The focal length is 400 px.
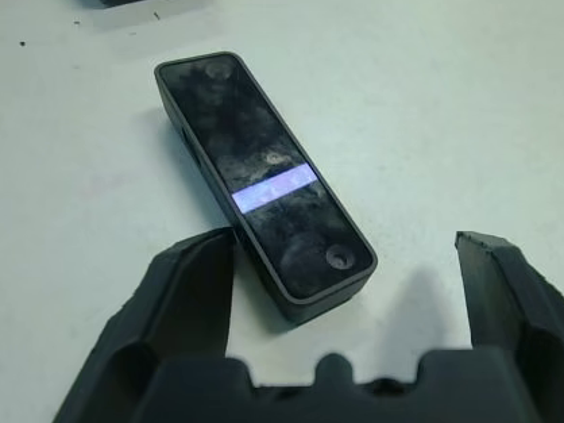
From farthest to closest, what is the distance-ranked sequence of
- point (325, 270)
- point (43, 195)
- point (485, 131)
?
point (485, 131) > point (43, 195) > point (325, 270)

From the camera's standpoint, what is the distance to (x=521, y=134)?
198 mm

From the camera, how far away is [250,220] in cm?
13.1

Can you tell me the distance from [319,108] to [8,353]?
0.501 ft

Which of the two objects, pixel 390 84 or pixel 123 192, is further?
pixel 390 84

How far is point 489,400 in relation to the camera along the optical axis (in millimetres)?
48

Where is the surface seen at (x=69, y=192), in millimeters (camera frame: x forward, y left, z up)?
(165, 78, 6)

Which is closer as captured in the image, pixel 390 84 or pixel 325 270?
pixel 325 270

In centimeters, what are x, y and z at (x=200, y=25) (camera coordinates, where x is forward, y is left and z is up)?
(22.5, 4.0, 9.3)

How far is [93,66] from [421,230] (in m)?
0.16

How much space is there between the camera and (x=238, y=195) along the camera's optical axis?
136 millimetres

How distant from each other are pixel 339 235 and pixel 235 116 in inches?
2.38

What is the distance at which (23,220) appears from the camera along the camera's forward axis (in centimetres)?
15.7

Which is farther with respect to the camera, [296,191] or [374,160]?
[374,160]

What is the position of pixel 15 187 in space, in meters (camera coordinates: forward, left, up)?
(0.165, 0.096, 0.008)

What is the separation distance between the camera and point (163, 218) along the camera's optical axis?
16.0cm

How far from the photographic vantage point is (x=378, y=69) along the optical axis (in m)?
0.22

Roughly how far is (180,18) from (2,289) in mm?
154

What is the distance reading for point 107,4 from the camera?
227 mm

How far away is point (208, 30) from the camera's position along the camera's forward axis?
0.22 metres

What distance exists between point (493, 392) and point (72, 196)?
0.16 meters

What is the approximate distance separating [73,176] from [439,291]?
0.15 metres

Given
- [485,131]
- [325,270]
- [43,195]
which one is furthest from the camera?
[485,131]
